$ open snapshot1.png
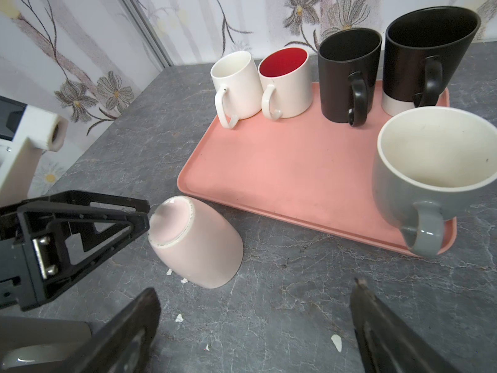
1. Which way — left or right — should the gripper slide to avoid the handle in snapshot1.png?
Left.
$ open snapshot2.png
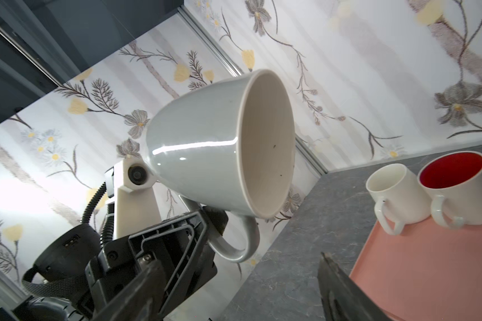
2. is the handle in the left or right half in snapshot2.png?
Right.
